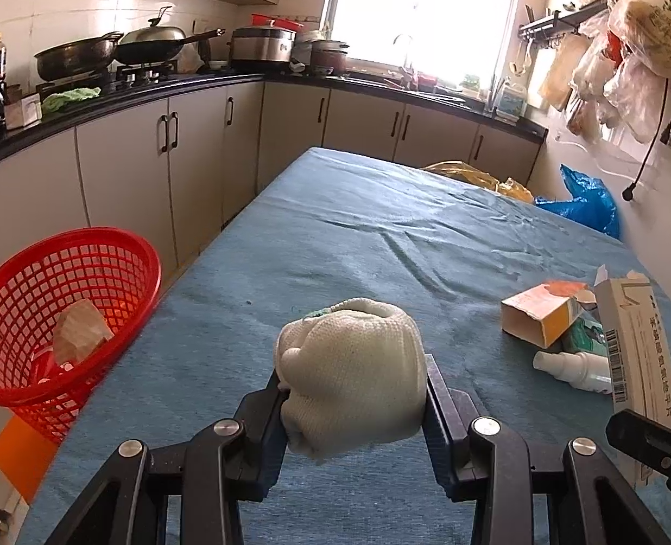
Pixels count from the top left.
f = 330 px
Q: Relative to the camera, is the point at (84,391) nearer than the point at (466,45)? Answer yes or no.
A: Yes.
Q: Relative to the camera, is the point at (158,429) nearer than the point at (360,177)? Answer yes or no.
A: Yes.
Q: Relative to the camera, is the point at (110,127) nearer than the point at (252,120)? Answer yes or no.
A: Yes.
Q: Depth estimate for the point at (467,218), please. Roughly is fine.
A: Its depth is about 43 cm.
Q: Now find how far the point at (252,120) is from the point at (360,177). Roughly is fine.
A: Best guess: 130 cm.
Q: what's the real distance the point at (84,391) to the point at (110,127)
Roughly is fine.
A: Roughly 85 cm.
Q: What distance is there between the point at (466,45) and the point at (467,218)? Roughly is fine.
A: Around 190 cm.
